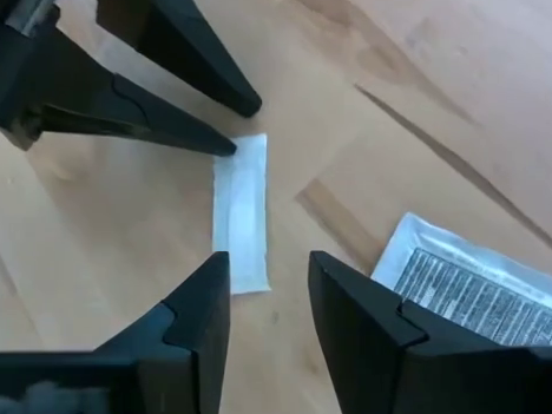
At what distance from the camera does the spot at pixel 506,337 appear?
4.5 inches
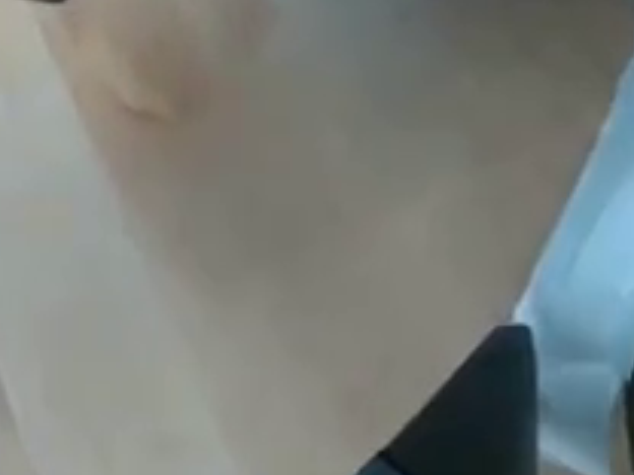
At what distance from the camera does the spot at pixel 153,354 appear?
6.2 inches
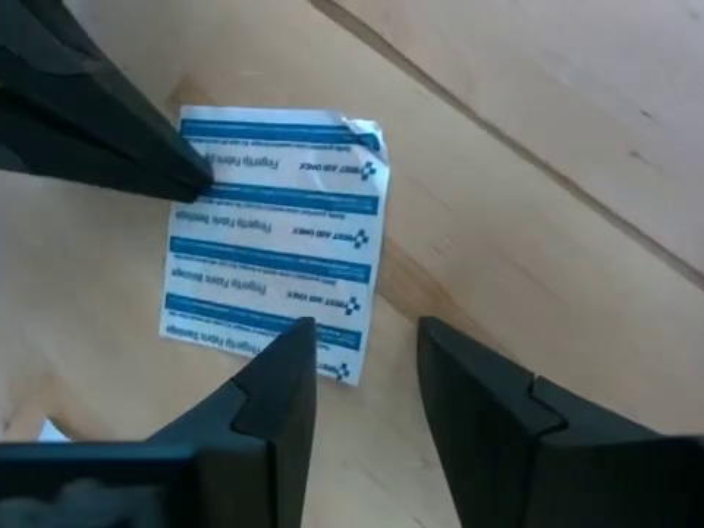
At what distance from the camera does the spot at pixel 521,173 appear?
4.0 inches
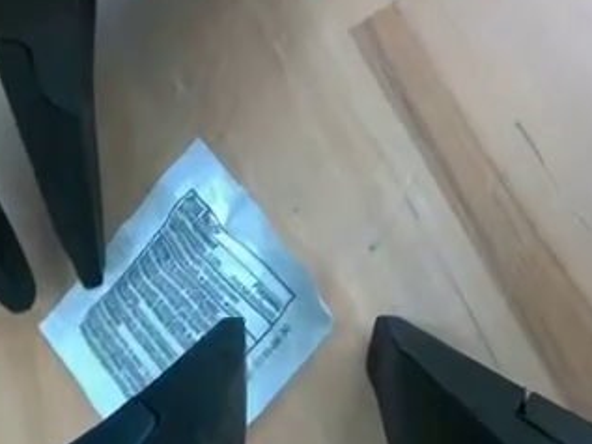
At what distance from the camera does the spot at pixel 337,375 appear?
4.5 inches
